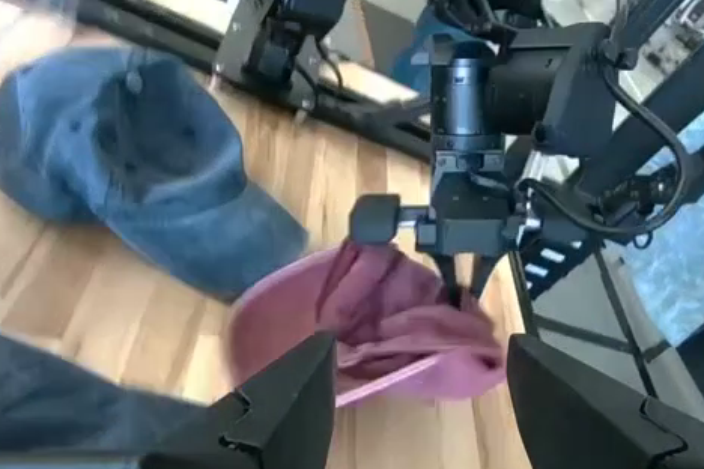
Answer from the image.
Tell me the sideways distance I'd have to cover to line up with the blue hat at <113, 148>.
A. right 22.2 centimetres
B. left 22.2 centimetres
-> B
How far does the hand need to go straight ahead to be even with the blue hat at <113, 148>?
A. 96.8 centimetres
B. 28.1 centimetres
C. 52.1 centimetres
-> B
